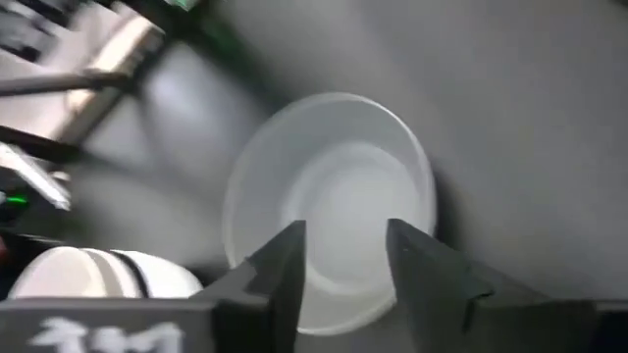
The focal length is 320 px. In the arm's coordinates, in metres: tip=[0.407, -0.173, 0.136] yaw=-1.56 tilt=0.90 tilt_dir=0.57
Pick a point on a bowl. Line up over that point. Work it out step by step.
Bowl: at (329, 201)
Spot straight below the gripper: (445, 266)
Gap right in the picture ≈ -0.087 m
Gap up in the picture ≈ 0.060 m
Picture right, in the arm's axes = (cos(yaw), sin(yaw)) = (cos(-1.56), sin(-1.56)) = (0.011, -1.000)
Picture up, in the arm's axes = (-sin(yaw), cos(yaw)) = (1.000, 0.011)
Move = gap right · picture right + gap up · picture up = -0.087 · (0.011, -1.000) + 0.060 · (1.000, 0.011) = (0.059, 0.088) m
Target = tip + move = (0.407, -0.173) + (0.059, 0.088) = (0.466, -0.085) m
Length of the move = √(0.059² + 0.088²) = 0.106 m
Lined up before the move (within 0.02 m)? 0.106 ≥ 0.02, so no
